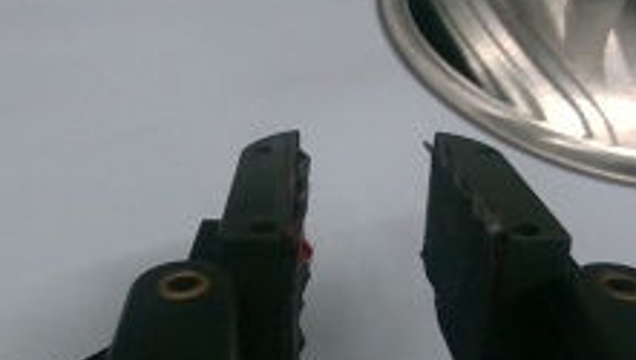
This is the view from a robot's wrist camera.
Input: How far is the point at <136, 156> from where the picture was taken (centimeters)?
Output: 15.5 centimetres
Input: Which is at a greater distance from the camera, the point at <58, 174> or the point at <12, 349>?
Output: the point at <58, 174>
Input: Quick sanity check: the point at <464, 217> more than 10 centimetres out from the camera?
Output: no
